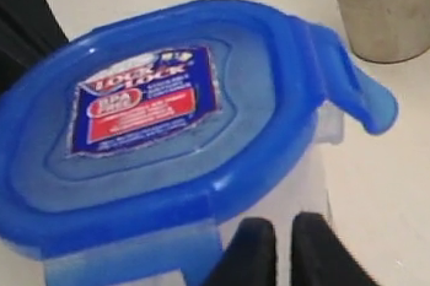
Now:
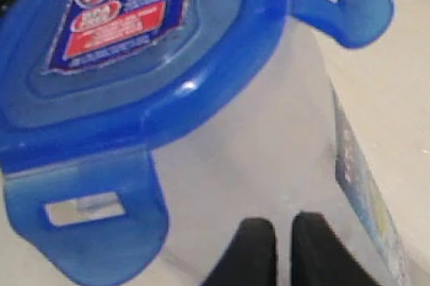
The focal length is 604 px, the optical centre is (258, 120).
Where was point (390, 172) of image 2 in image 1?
hidden
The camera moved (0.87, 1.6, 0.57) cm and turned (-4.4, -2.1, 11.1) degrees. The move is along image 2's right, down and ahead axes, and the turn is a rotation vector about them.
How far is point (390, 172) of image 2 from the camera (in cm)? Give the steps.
Match in image 1: hidden, so can't triangulate
Depth ≈ 29.0 cm
